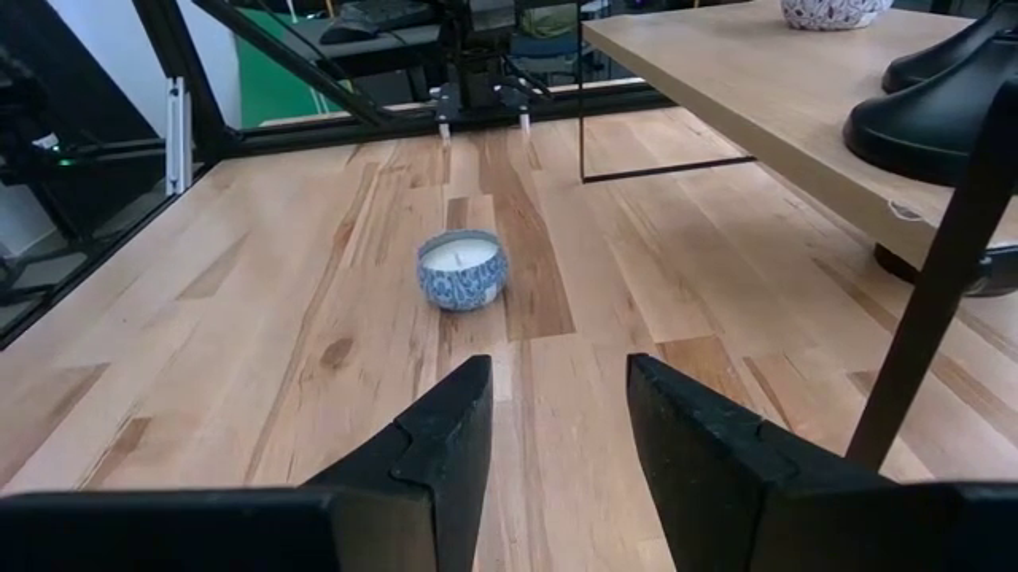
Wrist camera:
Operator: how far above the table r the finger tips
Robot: 0.136 m
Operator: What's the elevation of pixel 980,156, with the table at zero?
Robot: 0.169 m
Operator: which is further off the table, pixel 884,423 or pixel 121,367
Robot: pixel 884,423
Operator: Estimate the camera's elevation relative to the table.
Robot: 0.213 m
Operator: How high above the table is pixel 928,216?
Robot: 0.150 m
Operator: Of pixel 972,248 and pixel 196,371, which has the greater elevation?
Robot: pixel 972,248
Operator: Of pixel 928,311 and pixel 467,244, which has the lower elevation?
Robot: pixel 467,244
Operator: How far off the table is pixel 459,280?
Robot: 0.030 m
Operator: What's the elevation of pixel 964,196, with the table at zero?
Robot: 0.160 m
